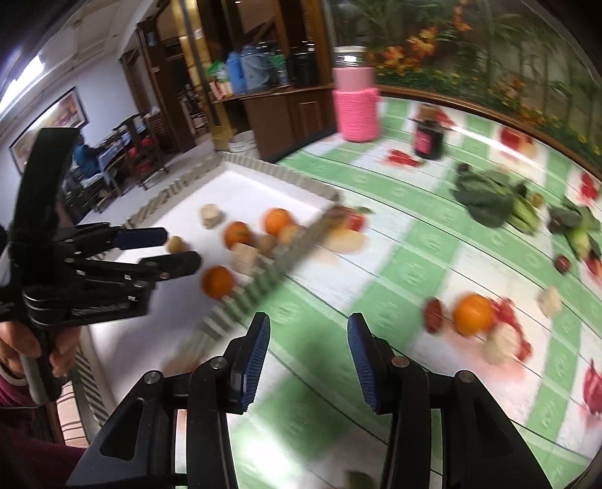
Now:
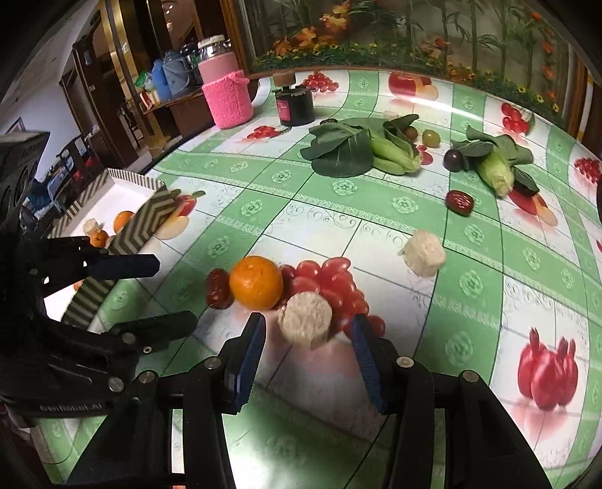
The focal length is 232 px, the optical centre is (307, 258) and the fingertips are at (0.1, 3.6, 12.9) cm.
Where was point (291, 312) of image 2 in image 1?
[502, 338]
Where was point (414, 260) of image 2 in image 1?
[548, 308]
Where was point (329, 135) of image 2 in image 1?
[476, 184]
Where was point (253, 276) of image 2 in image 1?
[482, 310]
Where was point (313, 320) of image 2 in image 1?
[512, 344]
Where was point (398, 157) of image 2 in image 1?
[529, 220]
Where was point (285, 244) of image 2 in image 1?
[472, 282]
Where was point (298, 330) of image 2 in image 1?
[507, 351]
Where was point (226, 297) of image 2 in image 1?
[440, 324]
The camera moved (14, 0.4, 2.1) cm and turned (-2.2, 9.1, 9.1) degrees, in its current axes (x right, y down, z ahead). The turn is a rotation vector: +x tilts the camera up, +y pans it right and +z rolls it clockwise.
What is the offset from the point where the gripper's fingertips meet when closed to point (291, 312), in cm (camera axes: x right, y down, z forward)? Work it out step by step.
Same point in image 1: (502, 338)
Lens distortion: too large to triangulate
Depth by eye ≈ 12.1 cm
Right of the camera = (x - centre x) * depth / focal length = (291 - 307) * 12.1 / 232 = -0.8 cm
Down from the camera = (y - centre y) * depth / focal length = (312 - 258) * 12.1 / 232 = 2.8 cm
From the fingertips = (right, down, depth) - fingertips = (-0.8, 2.8, 12.1) - (0.1, 3.6, 12.9) = (-0.9, -0.8, -0.8) cm
Is that point where the fingertips would close? yes
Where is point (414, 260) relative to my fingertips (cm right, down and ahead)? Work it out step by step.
Same point in image 1: (548, 308)
Lens distortion: too large to triangulate
Depth by eye ≈ 14.1 cm
Right of the camera ≈ 7.0 cm
Down from the camera ≈ 0.1 cm
From the fingertips = (right, down, depth) - fingertips = (7.0, 0.1, 14.1) - (0.1, 3.6, 12.9) = (6.9, -3.5, 1.2) cm
Is that point where the fingertips would close? no
